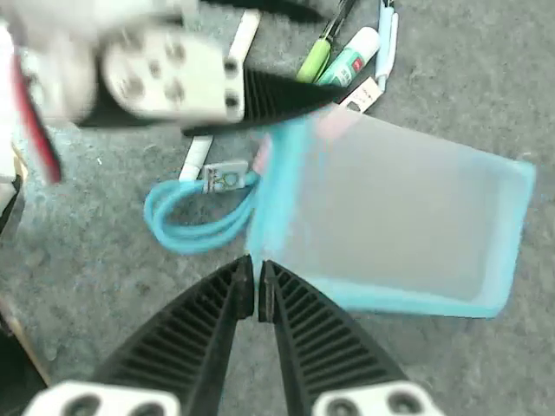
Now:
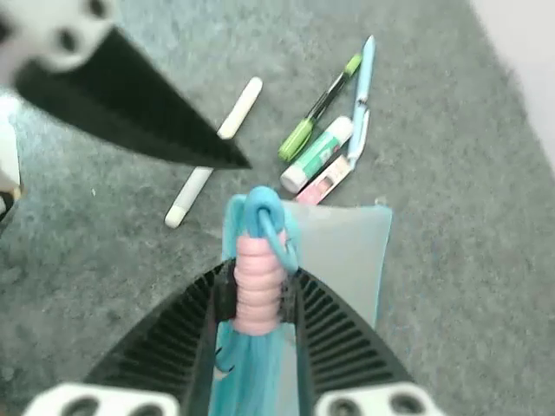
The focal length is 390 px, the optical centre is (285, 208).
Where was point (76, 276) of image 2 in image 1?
[99, 250]
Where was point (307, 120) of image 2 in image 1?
[324, 38]
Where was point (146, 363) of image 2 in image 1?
on the gripper
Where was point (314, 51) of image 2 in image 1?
out of view
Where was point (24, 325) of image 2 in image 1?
[58, 304]
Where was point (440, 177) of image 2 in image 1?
[495, 81]
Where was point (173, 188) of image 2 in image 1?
[181, 143]
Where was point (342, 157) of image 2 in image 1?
[369, 79]
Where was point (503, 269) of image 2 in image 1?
out of view
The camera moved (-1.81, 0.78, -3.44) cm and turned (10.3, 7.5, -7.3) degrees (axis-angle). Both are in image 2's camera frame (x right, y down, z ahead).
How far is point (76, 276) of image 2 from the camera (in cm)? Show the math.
In image 1: (99, 250)
Lens distortion: small
Corrected for the turn = (99, 250) rotated by (-10.3, -7.5, 7.3) degrees = (15, 299)
Shift in x = 15 - 76 = -61 px
Pixels from centre = 15 - 285 = -270 px
Depth = (focal length · move right - pixels from centre · move ahead) / shift = (390 · (-1.81) - (-270) · (-3.44)) / (-61) = (-705.9 - 928.8) / (-61) = -1634.7 / (-61) = 26.8 cm
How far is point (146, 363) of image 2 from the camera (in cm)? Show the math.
In image 1: it moves with the camera, so can't triangulate
Depth by eye ≈ 8.5 cm
